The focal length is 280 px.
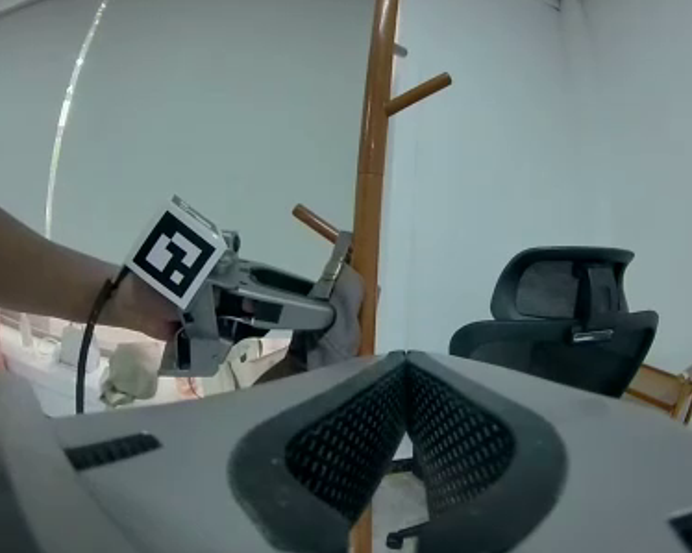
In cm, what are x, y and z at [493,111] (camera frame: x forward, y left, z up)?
(102.8, -66.6, 75.9)

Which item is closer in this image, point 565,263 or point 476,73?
point 565,263

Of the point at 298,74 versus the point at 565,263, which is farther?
the point at 298,74

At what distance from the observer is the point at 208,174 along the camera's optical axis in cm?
128.9

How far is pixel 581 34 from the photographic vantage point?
0.831 meters

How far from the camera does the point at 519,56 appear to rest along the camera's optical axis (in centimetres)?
97.4

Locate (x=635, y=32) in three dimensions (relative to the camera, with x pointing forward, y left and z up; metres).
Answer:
(0.545, -1.337, 1.126)

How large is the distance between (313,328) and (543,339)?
0.441m

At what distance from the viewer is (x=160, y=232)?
0.220 meters

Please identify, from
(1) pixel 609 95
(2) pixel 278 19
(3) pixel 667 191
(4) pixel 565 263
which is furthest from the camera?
(2) pixel 278 19

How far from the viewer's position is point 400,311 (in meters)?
1.165

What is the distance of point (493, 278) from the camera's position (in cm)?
116.7

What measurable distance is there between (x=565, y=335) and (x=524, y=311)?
3.69 inches

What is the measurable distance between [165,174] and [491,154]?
1.596m

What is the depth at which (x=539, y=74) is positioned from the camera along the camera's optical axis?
0.994m

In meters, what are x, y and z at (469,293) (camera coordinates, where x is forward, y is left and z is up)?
(1.172, -0.540, -0.088)

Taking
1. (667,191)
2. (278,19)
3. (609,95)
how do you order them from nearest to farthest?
(667,191) → (609,95) → (278,19)

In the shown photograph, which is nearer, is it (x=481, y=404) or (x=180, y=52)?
(x=481, y=404)

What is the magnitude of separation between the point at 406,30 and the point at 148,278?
4.504 feet

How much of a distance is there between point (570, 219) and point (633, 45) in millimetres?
987

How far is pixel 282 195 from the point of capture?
131.7 cm

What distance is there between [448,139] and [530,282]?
0.827 m

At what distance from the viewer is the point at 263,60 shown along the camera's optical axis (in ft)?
3.844
